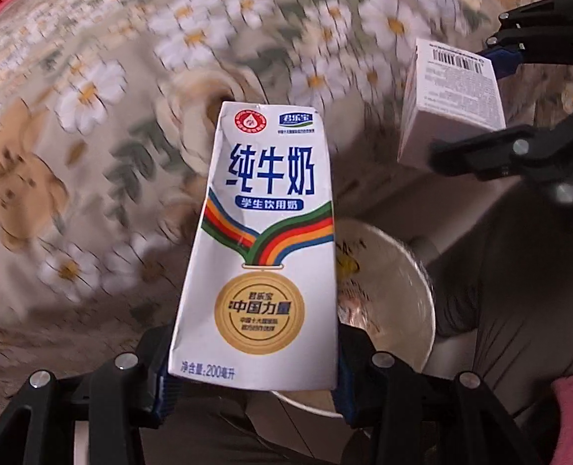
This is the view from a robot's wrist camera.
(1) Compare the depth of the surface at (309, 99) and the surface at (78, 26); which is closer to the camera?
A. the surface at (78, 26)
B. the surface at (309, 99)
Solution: B. the surface at (309, 99)
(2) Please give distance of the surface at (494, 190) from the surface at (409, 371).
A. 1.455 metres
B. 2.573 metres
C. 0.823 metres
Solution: C. 0.823 metres
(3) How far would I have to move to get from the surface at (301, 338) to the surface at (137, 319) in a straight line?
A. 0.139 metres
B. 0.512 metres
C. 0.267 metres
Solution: C. 0.267 metres
